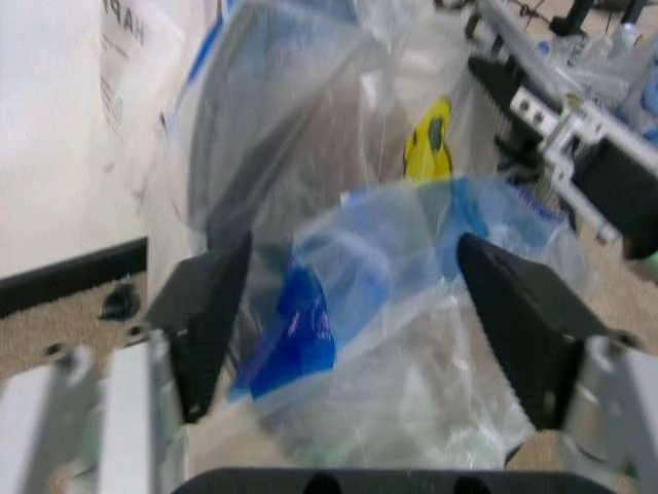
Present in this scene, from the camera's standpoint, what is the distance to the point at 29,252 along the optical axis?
434 millimetres

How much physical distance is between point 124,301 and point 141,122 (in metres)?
0.272

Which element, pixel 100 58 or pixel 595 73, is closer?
pixel 100 58

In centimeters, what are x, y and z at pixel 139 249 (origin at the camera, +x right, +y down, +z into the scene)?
(-29.2, -0.3, 51.6)

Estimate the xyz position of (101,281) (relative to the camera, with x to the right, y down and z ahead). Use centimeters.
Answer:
(-34.6, 3.4, 50.7)

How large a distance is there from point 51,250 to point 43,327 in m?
0.086

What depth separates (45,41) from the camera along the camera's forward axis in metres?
0.329

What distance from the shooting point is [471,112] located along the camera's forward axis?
23.1 cm

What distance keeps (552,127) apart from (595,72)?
3.295ft

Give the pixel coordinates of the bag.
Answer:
[390, 258]

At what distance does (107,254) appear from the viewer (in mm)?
493

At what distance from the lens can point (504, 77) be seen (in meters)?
0.215

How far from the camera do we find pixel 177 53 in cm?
29.4

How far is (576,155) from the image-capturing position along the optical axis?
19.2 centimetres

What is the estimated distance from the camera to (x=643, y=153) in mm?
172

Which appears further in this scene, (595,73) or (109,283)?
(595,73)

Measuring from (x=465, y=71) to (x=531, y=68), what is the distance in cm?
3.9

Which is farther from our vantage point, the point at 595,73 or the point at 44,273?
the point at 595,73
